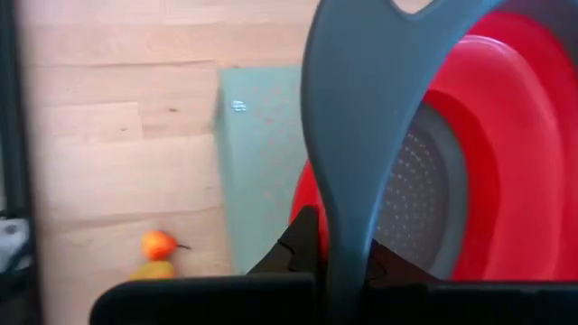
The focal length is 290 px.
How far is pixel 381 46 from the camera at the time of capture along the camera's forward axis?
62 millimetres

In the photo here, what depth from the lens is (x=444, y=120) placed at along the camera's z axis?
6.43 inches

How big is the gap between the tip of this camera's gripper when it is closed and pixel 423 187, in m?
0.086

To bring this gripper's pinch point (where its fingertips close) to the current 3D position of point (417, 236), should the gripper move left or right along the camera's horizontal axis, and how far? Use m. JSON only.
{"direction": "right", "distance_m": 0.064}

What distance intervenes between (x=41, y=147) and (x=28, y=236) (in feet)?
0.314

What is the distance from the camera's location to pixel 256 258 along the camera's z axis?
21.5 cm

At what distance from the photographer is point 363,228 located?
6.3 centimetres

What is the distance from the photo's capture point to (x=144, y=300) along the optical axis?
0.117 feet

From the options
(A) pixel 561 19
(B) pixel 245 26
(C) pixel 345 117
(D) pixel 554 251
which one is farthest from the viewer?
(B) pixel 245 26

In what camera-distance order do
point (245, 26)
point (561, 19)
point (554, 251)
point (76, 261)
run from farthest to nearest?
point (245, 26) → point (76, 261) → point (554, 251) → point (561, 19)

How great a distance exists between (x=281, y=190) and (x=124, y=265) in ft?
0.741

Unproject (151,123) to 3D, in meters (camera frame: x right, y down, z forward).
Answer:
(-0.169, -0.051, 0.350)

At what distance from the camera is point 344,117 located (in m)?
0.063

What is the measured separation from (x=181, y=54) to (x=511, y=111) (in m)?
0.352

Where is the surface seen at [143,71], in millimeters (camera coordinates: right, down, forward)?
(-181, -114, 354)

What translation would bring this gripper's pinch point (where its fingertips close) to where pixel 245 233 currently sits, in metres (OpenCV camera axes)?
(-0.044, 0.031, 0.106)

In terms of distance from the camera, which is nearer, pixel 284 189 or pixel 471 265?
pixel 471 265

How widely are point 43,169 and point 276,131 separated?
0.903 ft

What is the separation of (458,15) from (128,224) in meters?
0.362

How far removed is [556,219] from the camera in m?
0.164

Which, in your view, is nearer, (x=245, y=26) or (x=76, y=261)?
(x=76, y=261)

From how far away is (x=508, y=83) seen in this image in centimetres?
14.1

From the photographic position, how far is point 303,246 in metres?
0.073

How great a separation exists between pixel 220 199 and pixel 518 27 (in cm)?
31.7

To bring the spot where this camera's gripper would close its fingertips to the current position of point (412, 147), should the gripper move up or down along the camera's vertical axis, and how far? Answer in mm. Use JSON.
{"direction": "up", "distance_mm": 29}

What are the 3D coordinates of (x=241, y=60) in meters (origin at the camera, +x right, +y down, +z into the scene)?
(-0.066, -0.139, 0.384)

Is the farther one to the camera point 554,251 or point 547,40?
point 554,251
